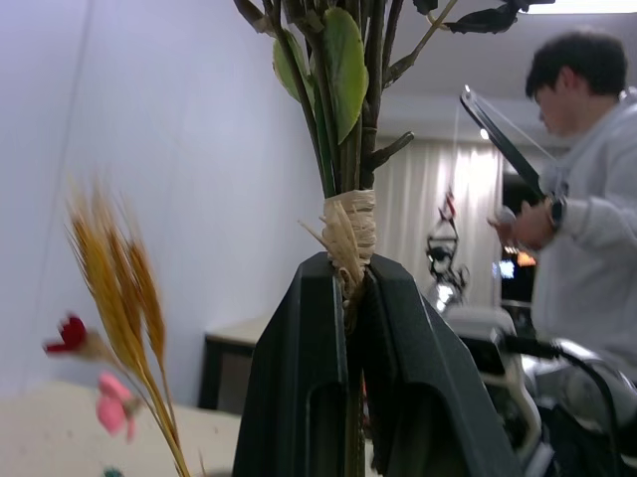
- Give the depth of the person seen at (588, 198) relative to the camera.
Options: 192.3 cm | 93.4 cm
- 93.4 cm
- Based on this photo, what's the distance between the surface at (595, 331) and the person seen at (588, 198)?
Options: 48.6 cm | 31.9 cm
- 31.9 cm
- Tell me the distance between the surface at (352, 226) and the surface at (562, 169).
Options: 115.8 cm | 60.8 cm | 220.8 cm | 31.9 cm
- 115.8 cm
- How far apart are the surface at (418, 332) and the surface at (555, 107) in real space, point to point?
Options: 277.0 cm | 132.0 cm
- 132.0 cm
